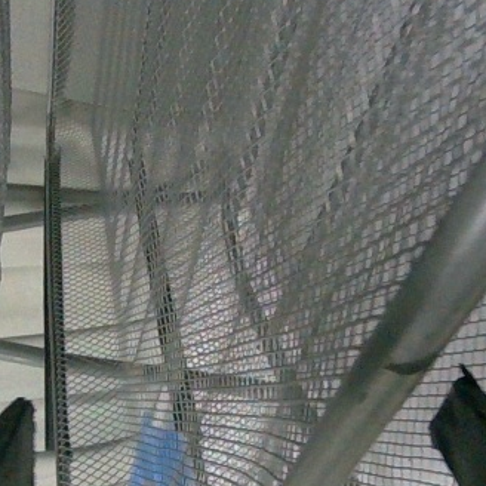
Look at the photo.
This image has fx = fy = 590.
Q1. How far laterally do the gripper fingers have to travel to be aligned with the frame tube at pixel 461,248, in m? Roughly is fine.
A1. For the fingers to line up with the frame tube at pixel 461,248, the hand should shift 0.03 m right.

